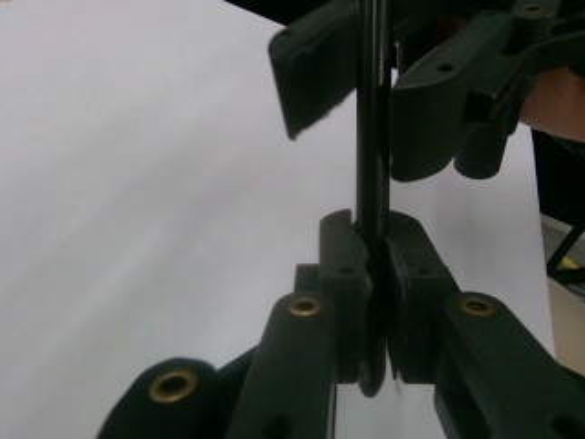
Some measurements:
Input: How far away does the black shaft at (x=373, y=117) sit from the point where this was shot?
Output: 89 mm
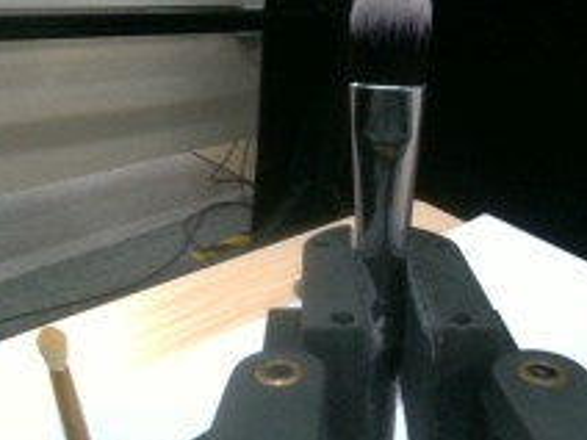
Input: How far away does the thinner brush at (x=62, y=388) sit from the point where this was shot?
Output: 199 mm
